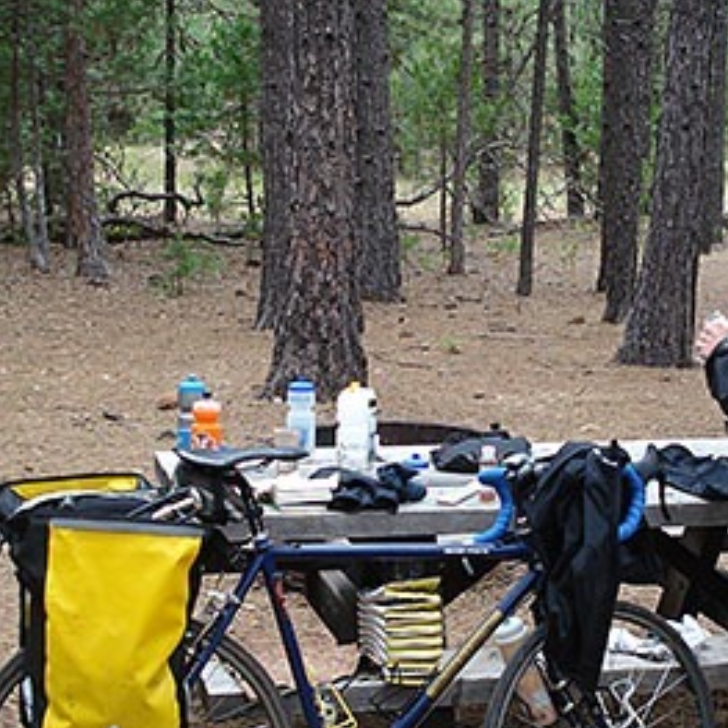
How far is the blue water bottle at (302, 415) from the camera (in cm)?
509.8
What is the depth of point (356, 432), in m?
4.801
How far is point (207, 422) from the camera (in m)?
5.000
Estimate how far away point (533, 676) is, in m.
4.016
